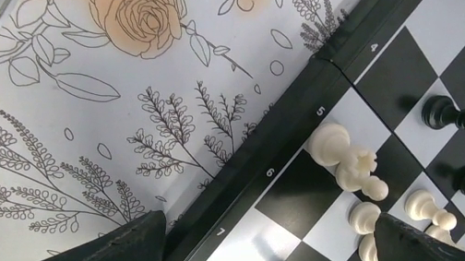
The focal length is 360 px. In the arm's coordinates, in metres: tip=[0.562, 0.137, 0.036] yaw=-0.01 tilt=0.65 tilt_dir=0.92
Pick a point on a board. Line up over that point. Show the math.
Board: pixel (273, 212)
Where the gripper would land: (264, 216)
Gap right in the picture ~ 0.003 m
Gap up in the picture ~ 0.002 m
Picture right, in the arm's axes = (cos(yaw), sin(yaw)) = (cos(-0.01), sin(-0.01)) = (1.000, -0.010)
Picture up, in the arm's axes = (-sin(yaw), cos(yaw)) = (0.010, 1.000)
Move = gap right * picture right + gap up * picture up = 0.003 * (1.000, -0.010) + 0.002 * (0.010, 1.000) = (0.003, 0.002) m
Target = tip + move = (0.562, 0.137) + (0.003, 0.002) = (0.565, 0.139) m
Length of the move = sqrt(0.003**2 + 0.002**2) = 0.004 m
Lined up before the move (within 0.02 m)? 0.004 < 0.02, so yes
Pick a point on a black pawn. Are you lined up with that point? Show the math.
Black pawn: pixel (439, 112)
Where the gripper would land: (264, 216)
Gap right in the picture ~ 0.082 m
Gap up in the picture ~ 0.040 m
Picture right, in the arm's axes = (cos(yaw), sin(yaw)) = (cos(-0.01), sin(-0.01)) = (1.000, -0.010)
Picture up, in the arm's axes = (-sin(yaw), cos(yaw)) = (0.010, 1.000)
Move = gap right * picture right + gap up * picture up = 0.082 * (1.000, -0.010) + 0.040 * (0.010, 1.000) = (0.082, 0.039) m
Target = tip + move = (0.562, 0.137) + (0.082, 0.039) = (0.644, 0.176) m
Length of the move = sqrt(0.082**2 + 0.039**2) = 0.091 m
Lined up (within 0.02 m)? 0.091 >= 0.02, so no
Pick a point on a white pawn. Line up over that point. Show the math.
White pawn: pixel (421, 207)
Where the gripper would land: (264, 216)
Gap right in the picture ~ 0.081 m
Gap up in the picture ~ -0.008 m, ignoring height (the point only appears above the landing spot because of the viewpoint)
Picture right, in the arm's axes = (cos(yaw), sin(yaw)) = (cos(-0.01), sin(-0.01)) = (1.000, -0.010)
Picture up, in the arm's axes = (-sin(yaw), cos(yaw)) = (0.010, 1.000)
Move = gap right * picture right + gap up * picture up = 0.081 * (1.000, -0.010) + (-0.008) * (0.010, 1.000) = (0.081, -0.009) m
Target = tip + move = (0.562, 0.137) + (0.081, -0.009) = (0.643, 0.128) m
Length of the move = sqrt(0.081**2 + (-0.009)**2) = 0.081 m
Lined up before the move (within 0.02 m)? 0.081 >= 0.02, so no
